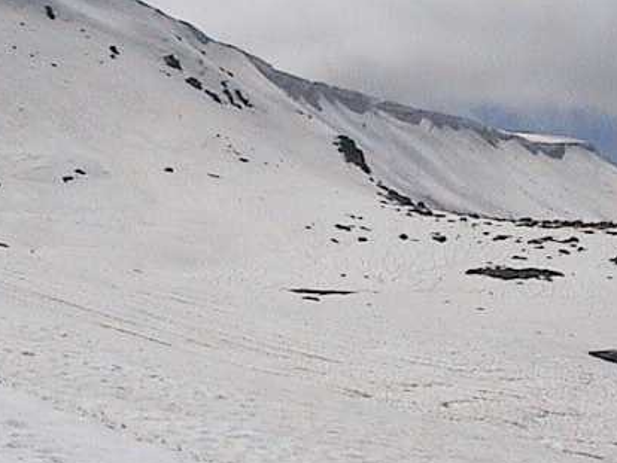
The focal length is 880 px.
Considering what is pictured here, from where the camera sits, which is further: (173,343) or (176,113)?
(176,113)

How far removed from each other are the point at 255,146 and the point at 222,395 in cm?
5887

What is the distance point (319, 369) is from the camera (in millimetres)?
22672

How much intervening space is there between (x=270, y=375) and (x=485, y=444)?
563 cm

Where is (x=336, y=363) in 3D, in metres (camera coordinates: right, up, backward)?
(0.74, -3.55, -23.57)

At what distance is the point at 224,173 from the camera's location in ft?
211

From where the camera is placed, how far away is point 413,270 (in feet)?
138

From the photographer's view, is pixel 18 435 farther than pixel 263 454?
No

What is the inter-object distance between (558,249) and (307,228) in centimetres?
1411

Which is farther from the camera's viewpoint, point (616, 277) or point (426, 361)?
point (616, 277)

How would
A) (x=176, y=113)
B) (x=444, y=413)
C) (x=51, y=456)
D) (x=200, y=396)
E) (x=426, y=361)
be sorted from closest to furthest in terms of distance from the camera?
(x=51, y=456) → (x=200, y=396) → (x=444, y=413) → (x=426, y=361) → (x=176, y=113)

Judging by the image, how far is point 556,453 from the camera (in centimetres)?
1796

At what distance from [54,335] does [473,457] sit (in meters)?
9.57

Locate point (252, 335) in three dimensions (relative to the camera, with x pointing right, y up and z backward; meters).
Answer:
(-1.63, -3.05, -25.75)

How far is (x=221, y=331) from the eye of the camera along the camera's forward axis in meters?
25.8

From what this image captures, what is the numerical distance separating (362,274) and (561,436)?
22177 mm

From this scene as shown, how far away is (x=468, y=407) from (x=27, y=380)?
33.8 ft

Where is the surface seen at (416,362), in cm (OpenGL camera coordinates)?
(300, -364, -2442)

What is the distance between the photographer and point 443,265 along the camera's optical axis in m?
43.3

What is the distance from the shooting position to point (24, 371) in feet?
53.2

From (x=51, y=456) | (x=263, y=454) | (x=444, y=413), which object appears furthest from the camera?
(x=444, y=413)

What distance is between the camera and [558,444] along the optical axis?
18.7 m

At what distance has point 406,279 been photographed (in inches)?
1592
